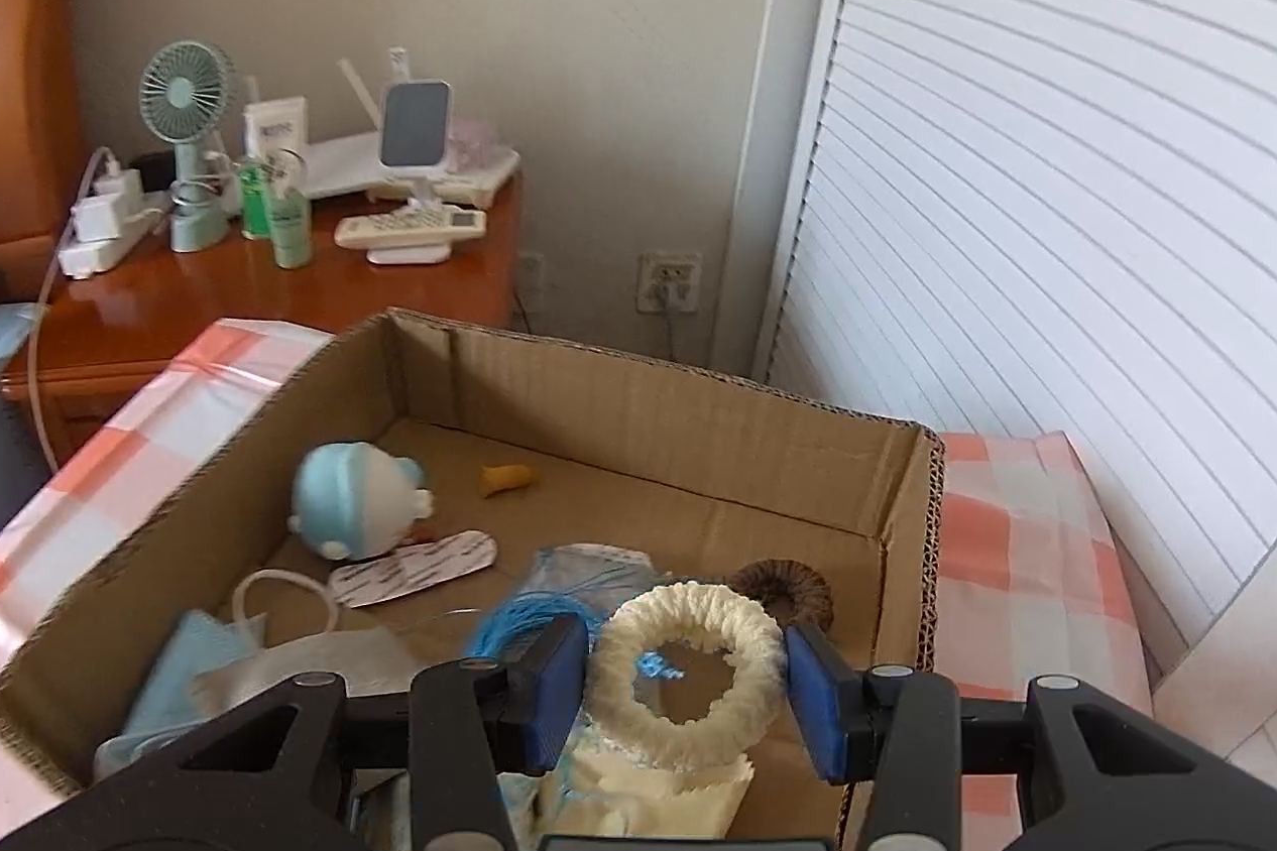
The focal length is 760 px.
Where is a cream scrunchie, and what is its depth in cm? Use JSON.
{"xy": [710, 617], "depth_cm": 15.1}
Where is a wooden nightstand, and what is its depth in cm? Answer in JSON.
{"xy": [110, 331], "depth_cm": 51.0}
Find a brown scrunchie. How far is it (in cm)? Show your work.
Pixel: (794, 590)
Endpoints: (751, 562), (831, 623)
Size in pixels = √((831 − 751)² + (623 − 562)²) = 101 px
True size ≈ 3.9 cm
Depth = focal length × true size ÷ size in pixels = 760 × 3.9 ÷ 101 = 29.3 cm
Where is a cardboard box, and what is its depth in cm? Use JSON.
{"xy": [704, 472], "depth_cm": 33.1}
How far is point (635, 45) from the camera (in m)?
0.781
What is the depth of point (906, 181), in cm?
61.4
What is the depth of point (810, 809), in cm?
22.3
